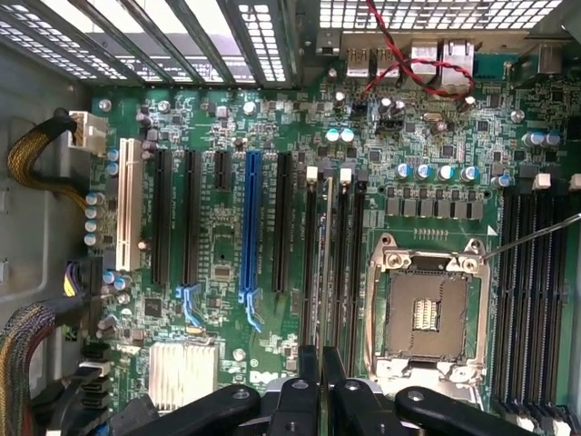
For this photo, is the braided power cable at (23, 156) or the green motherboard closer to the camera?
the braided power cable
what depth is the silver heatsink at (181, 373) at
~0.236 m
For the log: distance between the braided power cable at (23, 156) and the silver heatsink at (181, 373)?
~0.158 m
